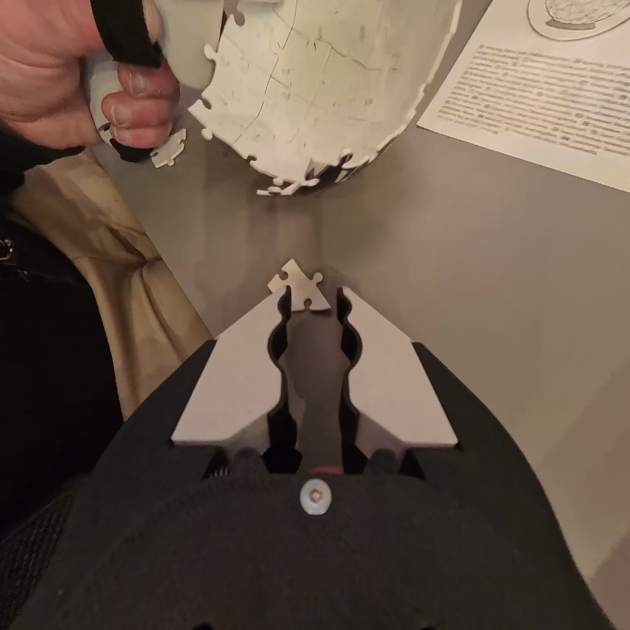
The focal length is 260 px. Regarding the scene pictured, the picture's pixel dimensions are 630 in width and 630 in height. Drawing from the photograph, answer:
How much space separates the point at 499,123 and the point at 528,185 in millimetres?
40

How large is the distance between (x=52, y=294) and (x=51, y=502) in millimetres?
135

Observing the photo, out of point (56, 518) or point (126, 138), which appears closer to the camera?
point (56, 518)

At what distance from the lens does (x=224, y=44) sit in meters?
0.145

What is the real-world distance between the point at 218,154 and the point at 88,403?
197mm

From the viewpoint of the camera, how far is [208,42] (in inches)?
5.61

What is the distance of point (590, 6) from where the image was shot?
139mm

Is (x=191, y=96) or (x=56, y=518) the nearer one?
(x=56, y=518)

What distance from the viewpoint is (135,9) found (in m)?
0.121

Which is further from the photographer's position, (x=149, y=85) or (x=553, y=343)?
(x=149, y=85)

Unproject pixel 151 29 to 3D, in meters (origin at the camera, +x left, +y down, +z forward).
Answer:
(0.079, -0.138, 0.128)

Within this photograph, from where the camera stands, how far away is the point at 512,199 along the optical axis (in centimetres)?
13.7

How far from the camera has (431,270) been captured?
5.64 inches

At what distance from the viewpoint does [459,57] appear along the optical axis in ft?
0.513

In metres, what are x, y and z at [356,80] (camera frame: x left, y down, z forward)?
(-0.024, -0.134, 0.151)

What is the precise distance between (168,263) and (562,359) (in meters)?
0.242

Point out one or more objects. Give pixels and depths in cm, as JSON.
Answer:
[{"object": "puzzle ball", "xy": [306, 85], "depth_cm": 16.2}, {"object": "instruction sheet", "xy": [545, 85], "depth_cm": 14.0}]

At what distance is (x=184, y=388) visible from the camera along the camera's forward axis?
7.6 cm
